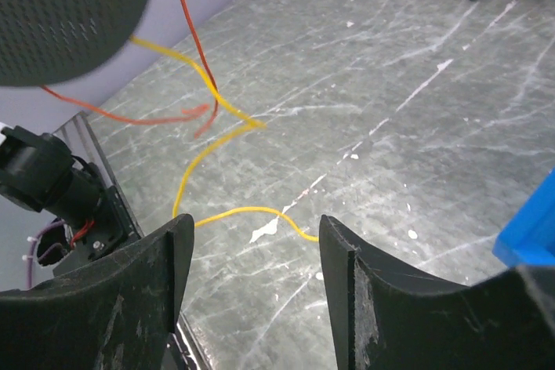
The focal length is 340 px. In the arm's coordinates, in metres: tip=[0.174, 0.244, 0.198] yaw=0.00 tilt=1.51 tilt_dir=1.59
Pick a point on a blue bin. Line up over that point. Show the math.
Blue bin: pixel (548, 234)
Where the gripper would land: (344, 326)
Error right in the picture: about 0.161 m
Error up in the picture: about 0.039 m
Picture right, in the arm's axes = (cos(yaw), sin(yaw)) = (cos(0.00), sin(0.00)) = (1.000, 0.000)
Picture up, in the arm's axes = (-sin(yaw), cos(yaw)) = (0.000, 1.000)
Move = error right * picture right + error up * picture up = 0.161 * (1.000, 0.000) + 0.039 * (0.000, 1.000) = (0.161, 0.039) m
Goal = tip + move = (0.174, 0.244) + (0.161, 0.039) = (0.335, 0.283) m
Length of the move = sqrt(0.161^2 + 0.039^2) = 0.166 m
Lined up before moving (within 0.02 m)? 0.166 >= 0.02, so no
